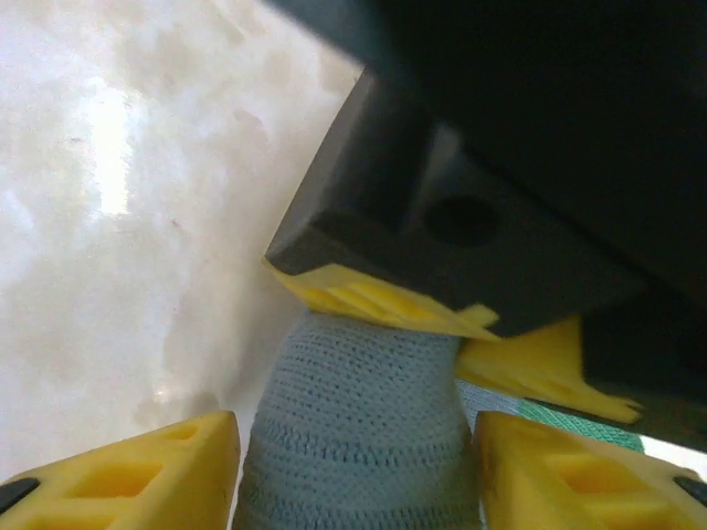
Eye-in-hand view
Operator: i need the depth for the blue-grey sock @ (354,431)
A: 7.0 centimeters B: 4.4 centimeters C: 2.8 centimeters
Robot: A
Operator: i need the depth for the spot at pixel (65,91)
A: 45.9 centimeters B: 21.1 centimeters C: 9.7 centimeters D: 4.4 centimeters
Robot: C
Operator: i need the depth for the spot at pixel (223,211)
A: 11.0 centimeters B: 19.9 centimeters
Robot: A
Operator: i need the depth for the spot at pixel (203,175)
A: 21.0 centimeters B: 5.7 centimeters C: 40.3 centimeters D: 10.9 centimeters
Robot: D
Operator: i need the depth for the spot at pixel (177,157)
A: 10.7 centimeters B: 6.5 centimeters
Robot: A
